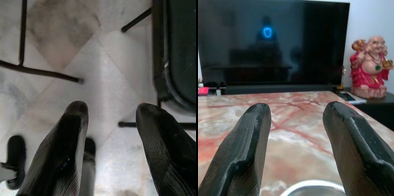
distance from camera to point (385, 70): 131.1 cm.
point (365, 71) depth from viewpoint: 128.8 cm.
less depth (point (385, 71) vs point (258, 100)): Point (258, 100).
nearer item, point (277, 125) vs point (349, 112): Point (349, 112).
point (331, 106) camera depth: 9.8 cm.
